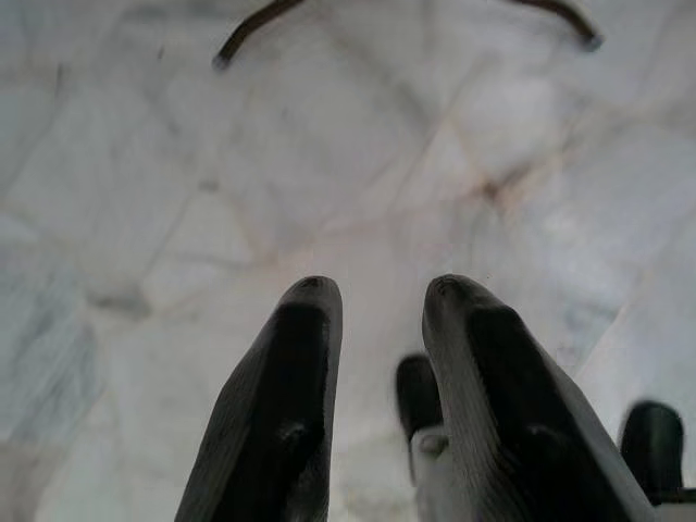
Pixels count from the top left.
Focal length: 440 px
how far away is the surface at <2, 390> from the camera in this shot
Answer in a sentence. Seen from the camera, the surface at <2, 390> lies at a depth of 29.1 inches.
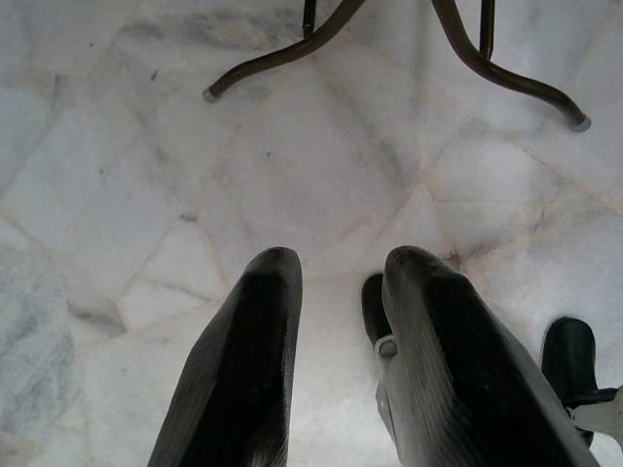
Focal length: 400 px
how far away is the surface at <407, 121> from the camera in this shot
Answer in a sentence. Seen from the camera, the surface at <407, 121> lies at a depth of 27.2 inches.
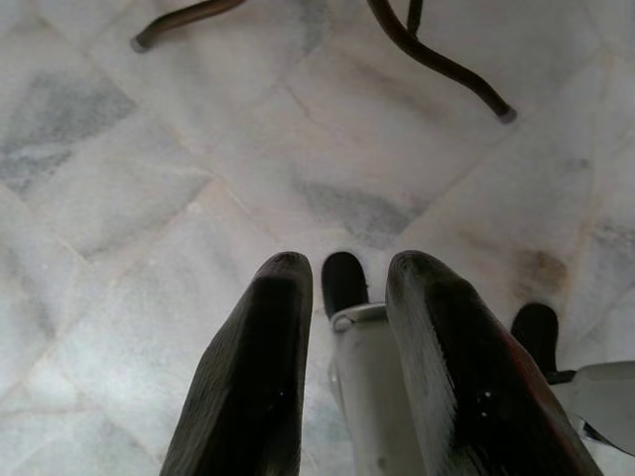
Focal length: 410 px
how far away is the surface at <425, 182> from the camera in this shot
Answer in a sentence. Seen from the camera, the surface at <425, 182> lies at a depth of 26.4 inches.
